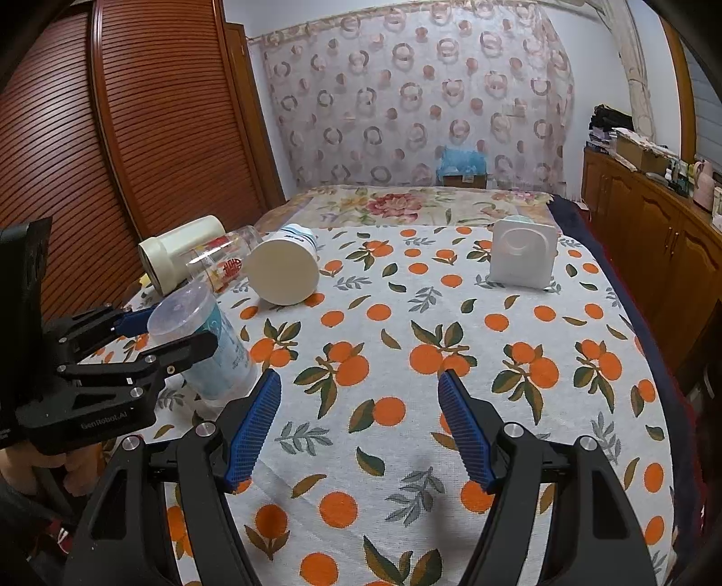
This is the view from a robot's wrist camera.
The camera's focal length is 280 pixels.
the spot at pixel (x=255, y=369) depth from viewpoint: 8.3 inches
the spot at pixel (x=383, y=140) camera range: 72.6 inches
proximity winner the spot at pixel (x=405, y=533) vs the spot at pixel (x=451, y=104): the spot at pixel (x=405, y=533)
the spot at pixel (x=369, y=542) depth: 4.1 inches
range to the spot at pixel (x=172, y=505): 4.8 inches
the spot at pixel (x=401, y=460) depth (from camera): 5.5 inches
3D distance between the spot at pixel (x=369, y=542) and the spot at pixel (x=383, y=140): 87.3 inches
